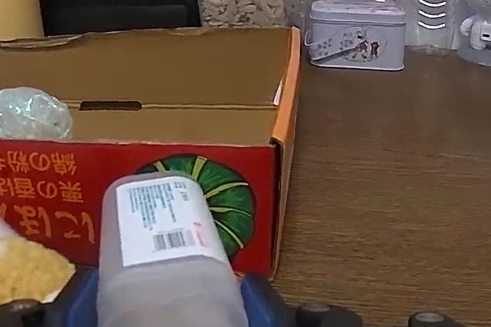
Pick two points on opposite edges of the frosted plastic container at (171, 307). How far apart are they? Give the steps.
Actual span ≈ 3.2 cm
Edges: (98, 300), (240, 297)
Span in pixels = sqrt((240 - 98)^2 + (300 - 297)^2) = 142 px
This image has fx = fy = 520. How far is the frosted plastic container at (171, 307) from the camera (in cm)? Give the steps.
Depth = focal length * actual span / span in pixels = 520 * 3.2 / 142 = 11.7 cm
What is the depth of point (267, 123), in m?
0.403
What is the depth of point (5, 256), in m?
0.172
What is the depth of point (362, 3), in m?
0.555
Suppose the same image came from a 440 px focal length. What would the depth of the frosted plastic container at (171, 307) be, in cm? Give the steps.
Depth = focal length * actual span / span in pixels = 440 * 3.2 / 142 = 9.9 cm
